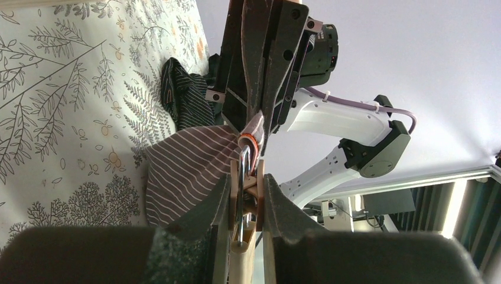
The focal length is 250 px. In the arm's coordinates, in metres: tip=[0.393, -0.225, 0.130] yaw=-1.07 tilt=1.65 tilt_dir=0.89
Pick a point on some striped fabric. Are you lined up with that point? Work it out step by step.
Striped fabric: pixel (190, 158)
Where the gripper would land if lowered straight down: (60, 211)
Gap right in the image ~ 0.021 m
Gap up in the image ~ 0.080 m
Image right, in the arm's axes = (cos(yaw), sin(yaw)) = (cos(-1.07), sin(-1.07)) = (0.480, -0.877)
Image up, in the arm's axes = (-sin(yaw), cos(yaw)) = (0.877, 0.480)
Move = gap right * image right + gap up * image up = 0.021 * (0.480, -0.877) + 0.080 * (0.877, 0.480) = (0.080, 0.020) m
Goal = tip + move = (0.393, -0.225) + (0.080, 0.020) = (0.473, -0.205) m
Length of the move = sqrt(0.080**2 + 0.020**2) = 0.082 m
Lined up (within 0.02 m)? 0.082 >= 0.02, so no
